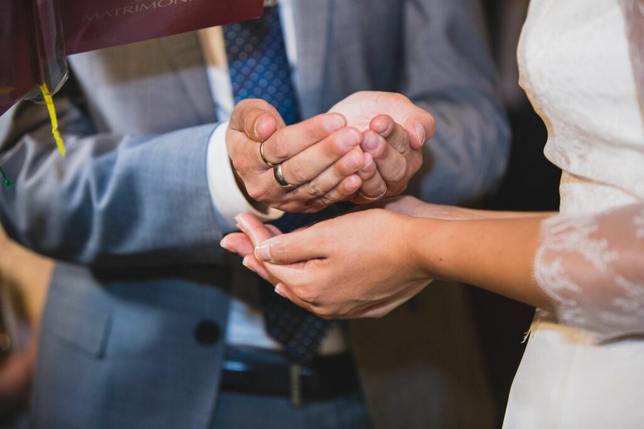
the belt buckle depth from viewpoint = 84.5 cm
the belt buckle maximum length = 4.5 cm
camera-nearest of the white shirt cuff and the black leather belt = the white shirt cuff
